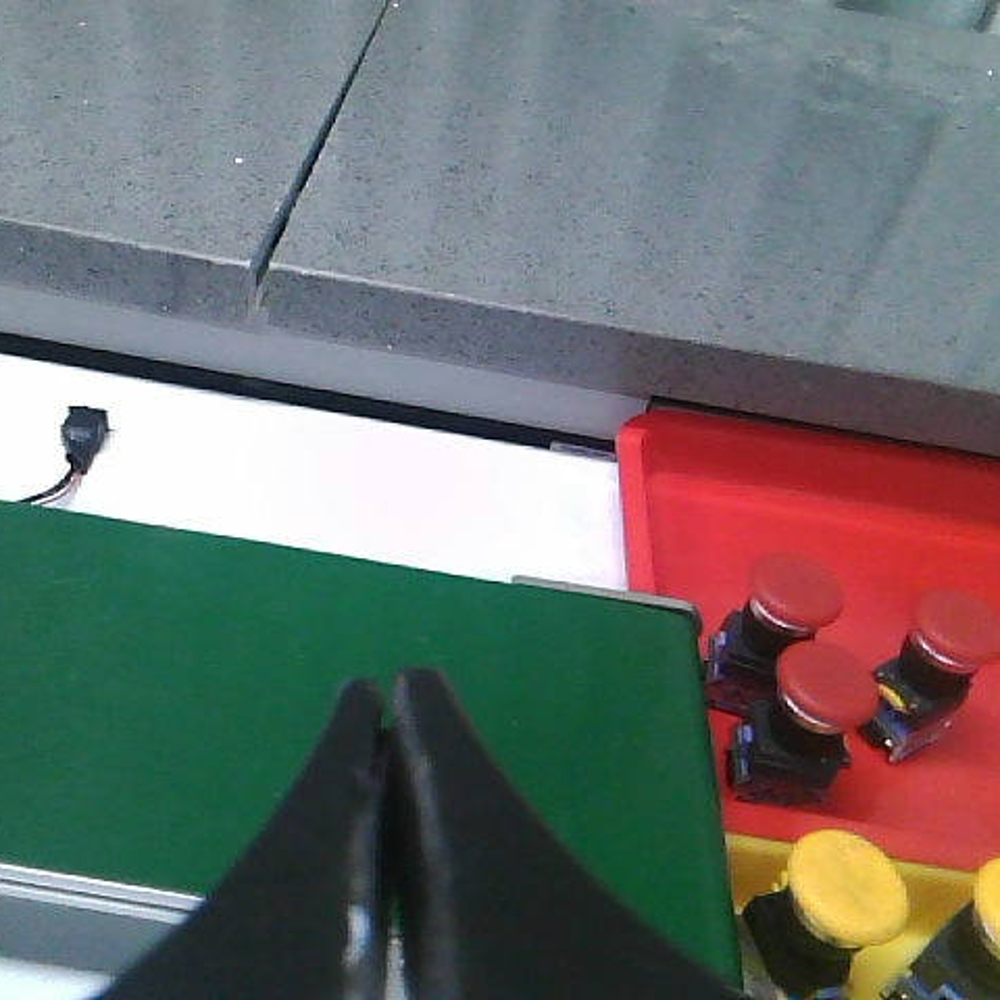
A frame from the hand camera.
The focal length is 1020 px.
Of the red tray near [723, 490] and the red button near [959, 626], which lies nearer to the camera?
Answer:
red button
